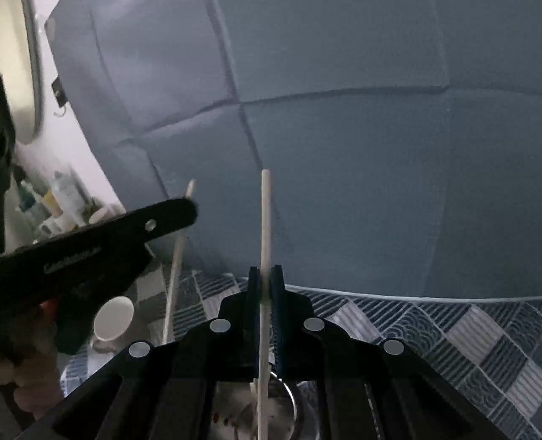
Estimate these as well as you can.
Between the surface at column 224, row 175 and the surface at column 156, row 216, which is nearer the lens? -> the surface at column 156, row 216
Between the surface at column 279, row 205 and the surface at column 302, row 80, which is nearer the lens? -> the surface at column 302, row 80
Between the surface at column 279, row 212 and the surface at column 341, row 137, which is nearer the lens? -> the surface at column 341, row 137
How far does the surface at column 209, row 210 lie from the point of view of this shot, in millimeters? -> 395 mm
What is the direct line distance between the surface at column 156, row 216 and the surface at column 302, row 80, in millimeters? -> 177 mm
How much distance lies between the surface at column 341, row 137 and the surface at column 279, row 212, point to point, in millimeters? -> 136 mm
